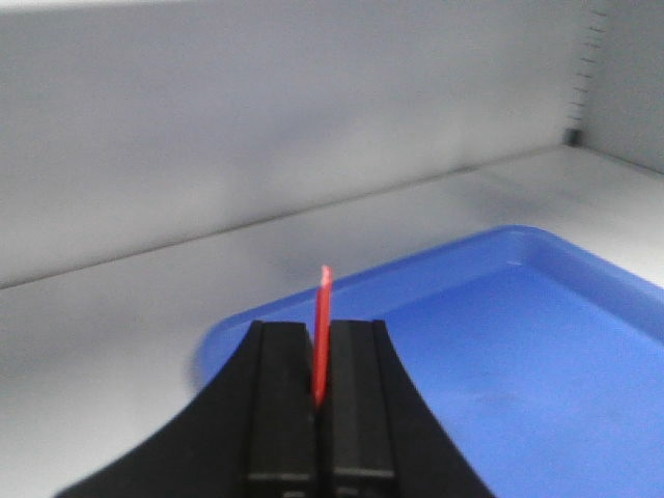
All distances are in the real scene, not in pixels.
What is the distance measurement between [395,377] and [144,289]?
40.7 centimetres

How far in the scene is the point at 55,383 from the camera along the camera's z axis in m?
0.36

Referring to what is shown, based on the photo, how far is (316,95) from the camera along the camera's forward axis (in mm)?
540

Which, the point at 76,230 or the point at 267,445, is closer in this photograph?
the point at 267,445

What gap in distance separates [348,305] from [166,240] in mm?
229

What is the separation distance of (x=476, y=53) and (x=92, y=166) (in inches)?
17.46

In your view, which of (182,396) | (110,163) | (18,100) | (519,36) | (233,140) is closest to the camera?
(182,396)

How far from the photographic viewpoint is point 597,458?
0.965 ft

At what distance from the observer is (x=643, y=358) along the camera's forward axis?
0.36 meters

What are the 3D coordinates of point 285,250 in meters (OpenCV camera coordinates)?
(-0.034, 0.026, 0.514)

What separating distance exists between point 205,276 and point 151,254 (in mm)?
75

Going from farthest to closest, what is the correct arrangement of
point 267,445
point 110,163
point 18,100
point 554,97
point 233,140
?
point 554,97, point 233,140, point 110,163, point 18,100, point 267,445

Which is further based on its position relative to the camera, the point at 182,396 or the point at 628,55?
the point at 628,55

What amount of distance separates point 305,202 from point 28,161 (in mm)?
278

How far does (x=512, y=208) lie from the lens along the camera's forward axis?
0.58 meters

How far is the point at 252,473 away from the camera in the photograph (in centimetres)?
7.3

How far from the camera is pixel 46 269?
0.49 metres

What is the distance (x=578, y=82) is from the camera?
2.300 feet

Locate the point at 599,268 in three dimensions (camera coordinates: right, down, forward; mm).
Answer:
(226, 35, 417)

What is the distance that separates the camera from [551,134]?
72.8cm

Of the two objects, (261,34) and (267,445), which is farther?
(261,34)

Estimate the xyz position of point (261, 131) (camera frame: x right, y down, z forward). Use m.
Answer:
(-0.060, -0.097, 0.529)

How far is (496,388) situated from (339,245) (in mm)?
222
